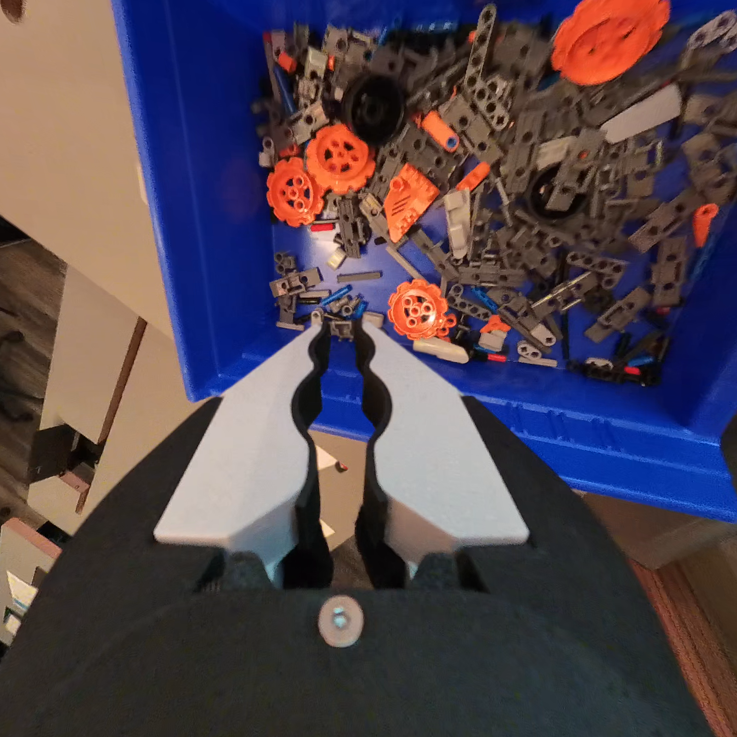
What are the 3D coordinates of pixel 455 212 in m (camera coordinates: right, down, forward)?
(0.049, -0.092, 0.221)

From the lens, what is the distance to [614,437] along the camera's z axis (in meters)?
0.21

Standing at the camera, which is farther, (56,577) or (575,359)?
(575,359)

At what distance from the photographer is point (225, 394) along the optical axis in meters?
0.09

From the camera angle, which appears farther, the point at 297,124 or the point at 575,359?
the point at 575,359

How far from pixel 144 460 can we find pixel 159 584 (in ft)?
0.09

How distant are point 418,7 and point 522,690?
24.6cm

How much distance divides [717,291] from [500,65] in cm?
16.0

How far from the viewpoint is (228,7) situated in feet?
0.59

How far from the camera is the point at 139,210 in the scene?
0.28m

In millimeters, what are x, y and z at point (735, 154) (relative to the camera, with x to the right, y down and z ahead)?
(176, -104, 192)

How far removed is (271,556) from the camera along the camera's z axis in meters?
0.07

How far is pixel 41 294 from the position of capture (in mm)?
1668

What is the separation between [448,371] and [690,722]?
21.2cm

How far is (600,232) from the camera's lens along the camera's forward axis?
0.21m

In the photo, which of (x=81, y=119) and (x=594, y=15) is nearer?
(x=594, y=15)

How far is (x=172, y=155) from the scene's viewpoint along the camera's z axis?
16.8 centimetres

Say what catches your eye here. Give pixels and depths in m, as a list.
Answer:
- black wheel (373, 106): 0.190 m
- open blue bin (208, 218): 0.199 m
